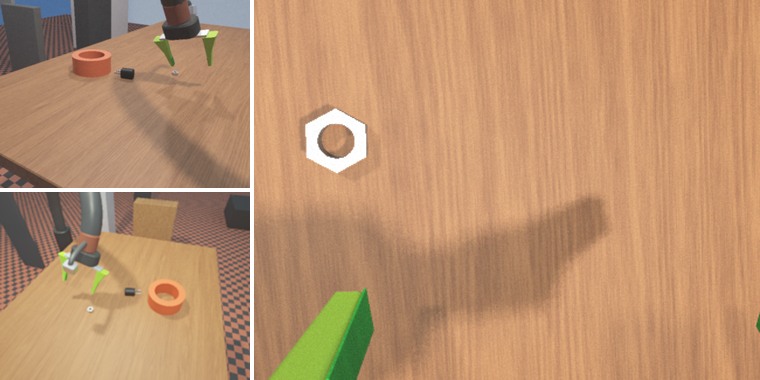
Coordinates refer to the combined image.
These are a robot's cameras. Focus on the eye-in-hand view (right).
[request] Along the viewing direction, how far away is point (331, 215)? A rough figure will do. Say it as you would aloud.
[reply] Sixteen centimetres
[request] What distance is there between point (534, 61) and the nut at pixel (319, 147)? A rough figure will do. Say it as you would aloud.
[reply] Seven centimetres
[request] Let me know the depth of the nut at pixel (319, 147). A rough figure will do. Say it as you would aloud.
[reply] Fifteen centimetres
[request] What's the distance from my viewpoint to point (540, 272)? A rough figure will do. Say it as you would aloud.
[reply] Eighteen centimetres
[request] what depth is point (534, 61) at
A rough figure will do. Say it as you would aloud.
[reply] Seventeen centimetres
